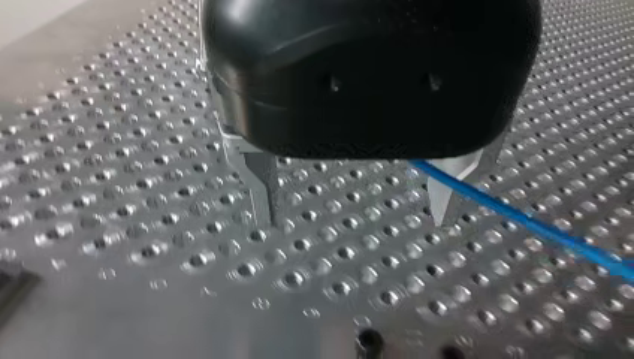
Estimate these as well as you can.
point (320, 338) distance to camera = 168 mm
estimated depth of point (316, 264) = 195 mm
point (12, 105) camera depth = 252 mm
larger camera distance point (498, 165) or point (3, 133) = point (498, 165)
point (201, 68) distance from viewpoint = 314 mm
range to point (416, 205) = 234 mm
